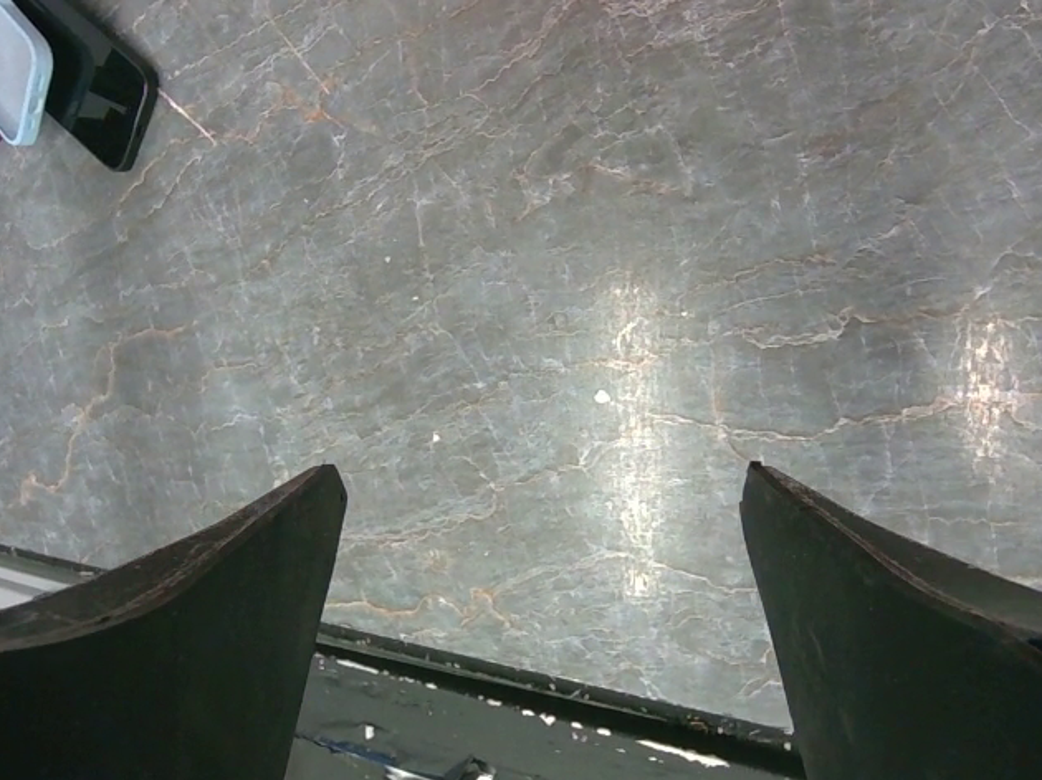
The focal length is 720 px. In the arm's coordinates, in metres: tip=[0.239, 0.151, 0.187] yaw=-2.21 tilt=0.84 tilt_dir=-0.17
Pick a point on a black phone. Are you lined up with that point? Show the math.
Black phone: at (101, 98)
Going straight down, the gripper lands at: (728, 380)
Offset right in the image ≈ -0.382 m
Offset up in the image ≈ 0.156 m
Image right, in the arm's axes = (cos(yaw), sin(yaw)) = (cos(-2.21), sin(-2.21)) = (-0.597, -0.803)
Image up, in the arm's axes = (-sin(yaw), cos(yaw)) = (0.803, -0.597)
Move = offset right × image right + offset up × image up = -0.382 × (-0.597, -0.803) + 0.156 × (0.803, -0.597) = (0.353, 0.214) m
Goal = tip + move = (0.239, 0.151) + (0.353, 0.214) = (0.592, 0.365) m
Length of the move = √(0.353² + 0.214²) = 0.413 m
Lined up (within 0.02 m)? 0.413 ≥ 0.02, so no
